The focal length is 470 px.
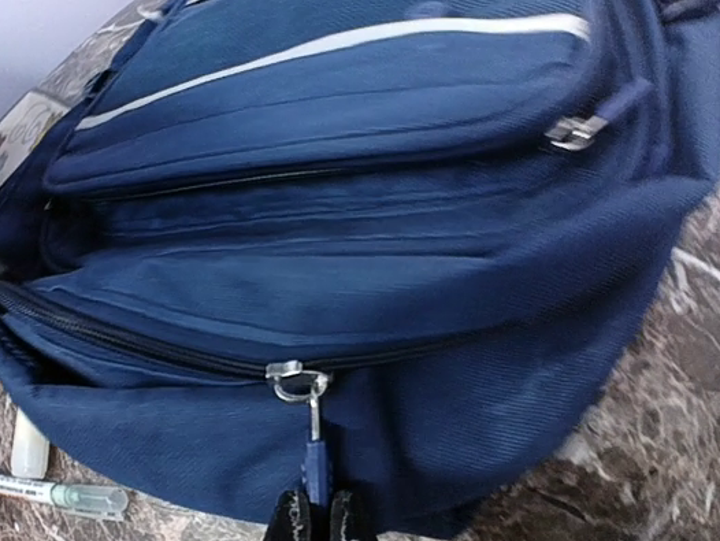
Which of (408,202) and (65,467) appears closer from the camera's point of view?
(408,202)

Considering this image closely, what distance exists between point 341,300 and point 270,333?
16 mm

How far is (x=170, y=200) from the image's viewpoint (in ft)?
0.50

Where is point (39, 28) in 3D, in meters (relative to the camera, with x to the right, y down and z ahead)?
(-0.434, -0.338, 0.478)

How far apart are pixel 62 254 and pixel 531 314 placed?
17.2 cm

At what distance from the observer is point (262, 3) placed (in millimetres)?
194

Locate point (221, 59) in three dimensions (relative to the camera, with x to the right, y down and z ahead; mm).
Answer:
(-60, -94, 187)

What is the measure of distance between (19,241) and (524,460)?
0.21 meters

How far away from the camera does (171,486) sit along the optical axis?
0.10m

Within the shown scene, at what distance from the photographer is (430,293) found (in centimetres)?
8.8

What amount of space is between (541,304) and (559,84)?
5.4 cm

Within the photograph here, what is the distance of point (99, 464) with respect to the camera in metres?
0.10

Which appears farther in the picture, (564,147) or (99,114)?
(99,114)

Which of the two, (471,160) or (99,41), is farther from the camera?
(99,41)

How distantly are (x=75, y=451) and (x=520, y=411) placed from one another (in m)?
0.11

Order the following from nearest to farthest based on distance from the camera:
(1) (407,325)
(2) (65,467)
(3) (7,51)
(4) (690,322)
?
(1) (407,325) → (4) (690,322) → (2) (65,467) → (3) (7,51)

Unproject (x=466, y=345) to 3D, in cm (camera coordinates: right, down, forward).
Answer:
(2.2, 1.6, 9.6)

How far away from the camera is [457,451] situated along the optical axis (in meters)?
0.10

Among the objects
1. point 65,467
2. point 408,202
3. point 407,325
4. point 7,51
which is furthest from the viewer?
point 7,51

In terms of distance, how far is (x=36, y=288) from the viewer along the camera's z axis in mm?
111

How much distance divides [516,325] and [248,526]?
0.12 metres

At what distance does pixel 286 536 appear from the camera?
72 mm

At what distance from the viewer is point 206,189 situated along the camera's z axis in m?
0.14
